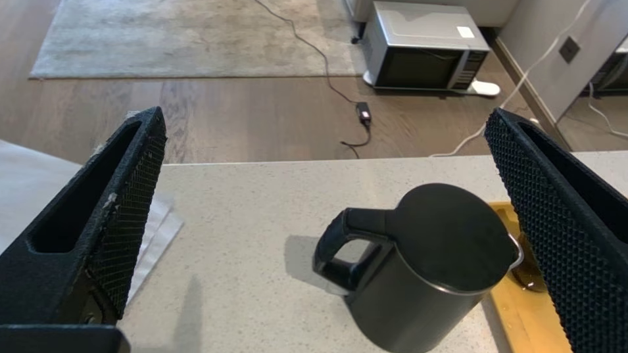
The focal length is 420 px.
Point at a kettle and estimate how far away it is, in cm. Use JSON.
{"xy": [427, 266], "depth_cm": 39.1}
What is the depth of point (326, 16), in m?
2.30
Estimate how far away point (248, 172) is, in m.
0.66
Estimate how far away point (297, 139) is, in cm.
175.7
